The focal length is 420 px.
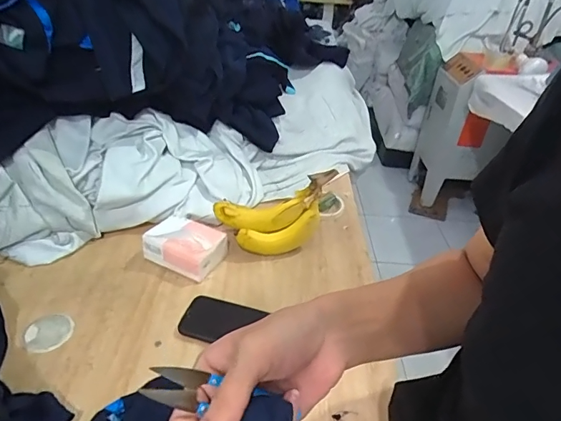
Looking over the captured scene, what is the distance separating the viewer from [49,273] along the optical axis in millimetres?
710

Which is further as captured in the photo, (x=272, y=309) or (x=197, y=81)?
(x=197, y=81)

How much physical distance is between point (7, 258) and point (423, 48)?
8.137ft

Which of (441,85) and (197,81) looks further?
(441,85)

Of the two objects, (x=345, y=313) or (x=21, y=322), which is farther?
(x=21, y=322)

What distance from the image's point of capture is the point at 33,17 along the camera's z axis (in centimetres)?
64.0

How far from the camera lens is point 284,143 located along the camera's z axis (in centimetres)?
108.5

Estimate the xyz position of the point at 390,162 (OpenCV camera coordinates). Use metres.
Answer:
(0.737, -0.319, 2.797)

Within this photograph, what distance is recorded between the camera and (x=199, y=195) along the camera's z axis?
830mm

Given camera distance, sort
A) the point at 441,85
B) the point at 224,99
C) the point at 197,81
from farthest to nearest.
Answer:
1. the point at 441,85
2. the point at 224,99
3. the point at 197,81

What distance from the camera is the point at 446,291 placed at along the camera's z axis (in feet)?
1.341

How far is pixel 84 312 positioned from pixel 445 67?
2.250 metres

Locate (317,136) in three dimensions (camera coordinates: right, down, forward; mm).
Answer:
(100, -202, 1136)

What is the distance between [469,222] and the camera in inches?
90.98

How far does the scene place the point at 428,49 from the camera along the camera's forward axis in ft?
8.045

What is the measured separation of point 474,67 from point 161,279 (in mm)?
2032

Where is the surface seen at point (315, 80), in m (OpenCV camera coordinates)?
(0.103, -0.377, 1.211)

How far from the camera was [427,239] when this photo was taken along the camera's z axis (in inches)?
90.26

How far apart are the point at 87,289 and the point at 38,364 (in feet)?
0.491

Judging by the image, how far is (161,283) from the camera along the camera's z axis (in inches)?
27.67

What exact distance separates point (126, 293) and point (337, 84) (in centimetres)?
87.1

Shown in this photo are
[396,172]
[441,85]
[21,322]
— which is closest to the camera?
[21,322]

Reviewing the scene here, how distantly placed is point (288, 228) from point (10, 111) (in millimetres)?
513
